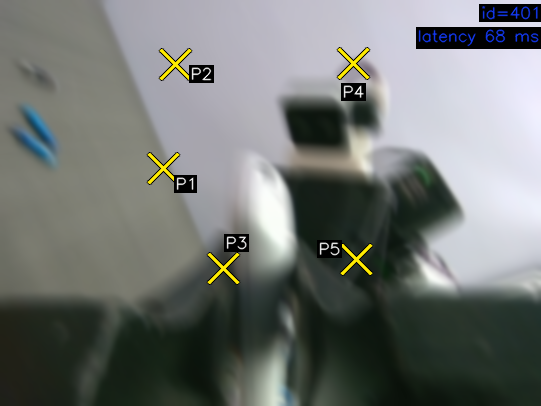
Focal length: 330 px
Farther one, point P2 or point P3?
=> point P2
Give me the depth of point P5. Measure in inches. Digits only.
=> 7.0
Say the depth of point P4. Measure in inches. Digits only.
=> 27.1
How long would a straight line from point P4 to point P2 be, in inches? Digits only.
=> 14.7
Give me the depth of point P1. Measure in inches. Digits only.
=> 26.3
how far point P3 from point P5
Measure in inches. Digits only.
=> 3.7
